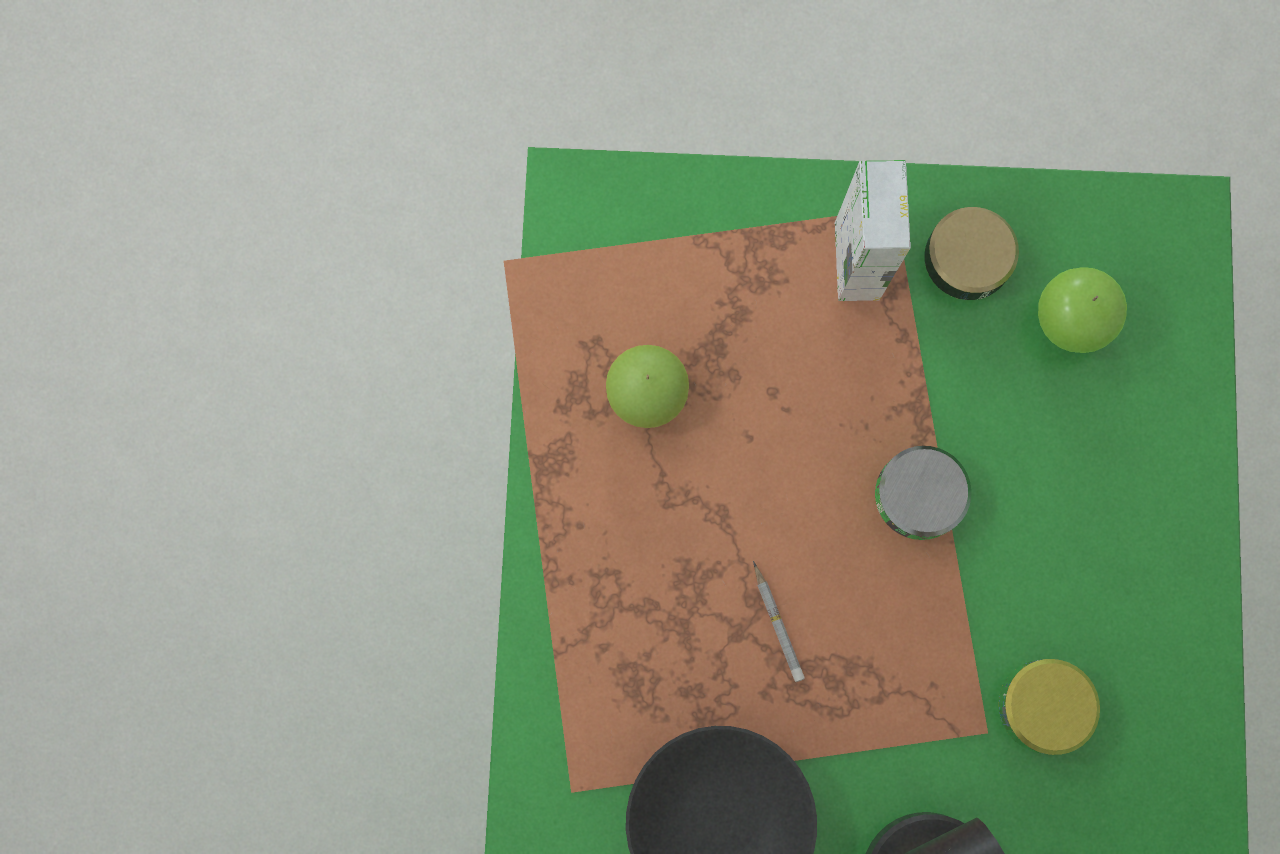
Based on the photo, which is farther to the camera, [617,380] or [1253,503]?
[1253,503]

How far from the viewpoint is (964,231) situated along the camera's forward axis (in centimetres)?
142.8

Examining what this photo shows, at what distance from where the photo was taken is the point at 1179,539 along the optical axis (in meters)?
1.410

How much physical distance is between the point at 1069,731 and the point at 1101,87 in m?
1.313

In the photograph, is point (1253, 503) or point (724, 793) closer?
point (724, 793)

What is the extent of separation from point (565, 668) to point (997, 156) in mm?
1283

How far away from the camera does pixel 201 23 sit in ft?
7.715

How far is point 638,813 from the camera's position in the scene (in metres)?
1.335

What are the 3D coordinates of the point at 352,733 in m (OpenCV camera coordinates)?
(-0.413, 0.440, 2.155)

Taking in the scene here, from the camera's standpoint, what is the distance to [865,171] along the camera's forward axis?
1293mm

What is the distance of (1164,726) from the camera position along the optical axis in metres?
1.379

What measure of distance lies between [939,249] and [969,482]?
0.224 meters

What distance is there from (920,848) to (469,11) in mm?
1572

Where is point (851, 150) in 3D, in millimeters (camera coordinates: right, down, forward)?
(326, -426, 2313)

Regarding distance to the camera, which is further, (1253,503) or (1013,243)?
(1253,503)

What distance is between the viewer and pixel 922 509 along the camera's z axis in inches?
54.25

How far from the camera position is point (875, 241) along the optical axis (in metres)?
1.282
